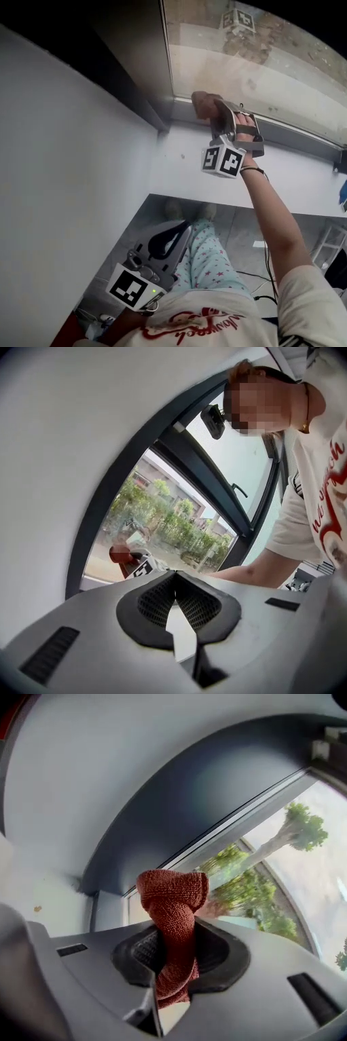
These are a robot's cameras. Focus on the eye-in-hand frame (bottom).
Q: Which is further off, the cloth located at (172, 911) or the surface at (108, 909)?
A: the surface at (108, 909)
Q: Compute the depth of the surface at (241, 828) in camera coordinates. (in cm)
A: 16.5 cm
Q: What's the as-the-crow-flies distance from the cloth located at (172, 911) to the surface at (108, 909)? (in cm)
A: 23.0 cm
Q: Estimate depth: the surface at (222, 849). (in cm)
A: 18.5 cm
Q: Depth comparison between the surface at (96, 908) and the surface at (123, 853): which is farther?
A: the surface at (96, 908)
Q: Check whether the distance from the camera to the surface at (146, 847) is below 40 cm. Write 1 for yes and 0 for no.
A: 1
